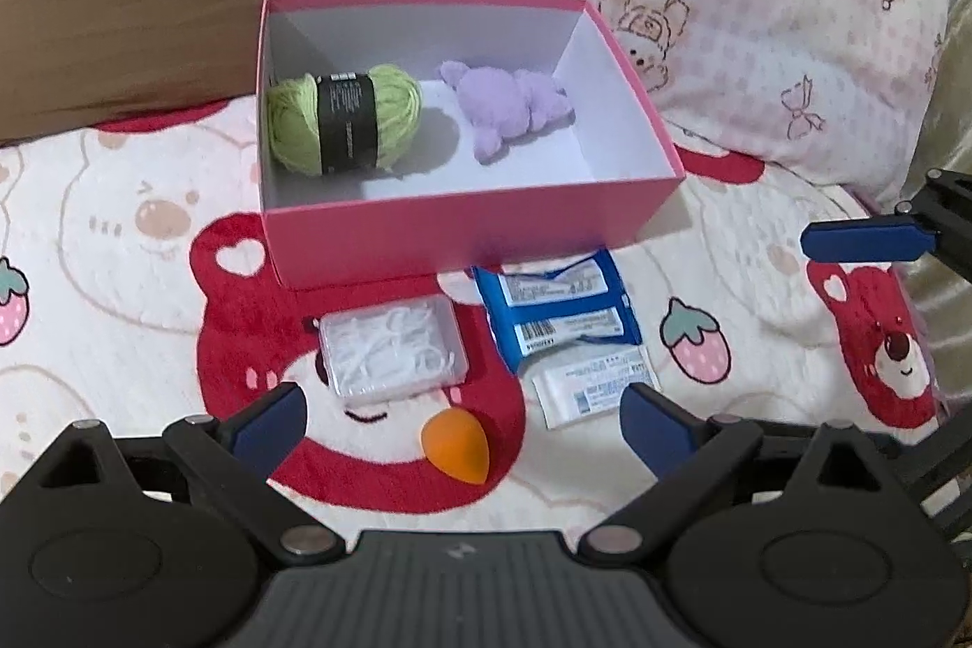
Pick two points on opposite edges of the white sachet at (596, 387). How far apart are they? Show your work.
Physical size ≈ 4.0 cm
Opposite edges: (587, 358), (604, 412)
Apparent size = √((604 − 587)² + (412 − 358)²) = 57 px
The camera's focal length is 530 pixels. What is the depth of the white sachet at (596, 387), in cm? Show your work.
Distance = focal length × physical size ÷ apparent size = 530 × 4.0 ÷ 57 = 37.2 cm
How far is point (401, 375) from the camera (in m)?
0.326
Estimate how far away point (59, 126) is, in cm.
37.3
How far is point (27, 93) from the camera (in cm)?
34.0
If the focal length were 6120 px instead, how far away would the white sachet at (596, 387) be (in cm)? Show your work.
Distance = focal length × physical size ÷ apparent size = 6120 × 4.0 ÷ 57 = 429.5 cm
